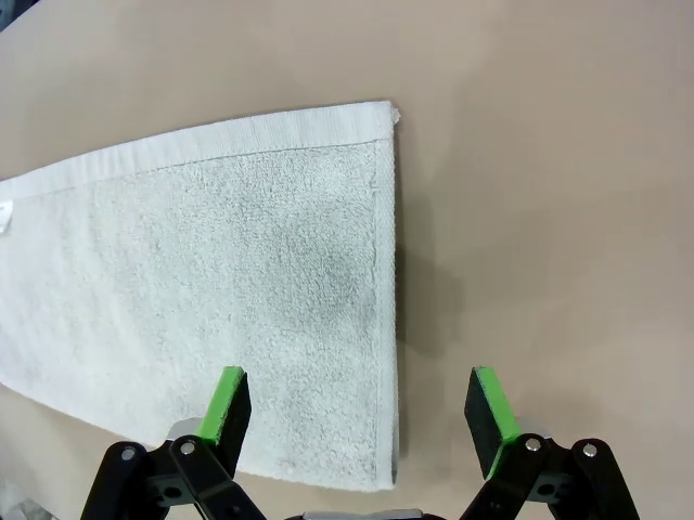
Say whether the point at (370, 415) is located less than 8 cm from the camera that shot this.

No.

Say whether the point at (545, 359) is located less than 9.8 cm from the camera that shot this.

No.

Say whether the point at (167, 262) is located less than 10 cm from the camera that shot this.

No.

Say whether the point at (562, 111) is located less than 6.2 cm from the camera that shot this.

No.

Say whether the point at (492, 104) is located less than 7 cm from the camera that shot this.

No.

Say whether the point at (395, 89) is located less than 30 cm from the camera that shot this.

Yes.

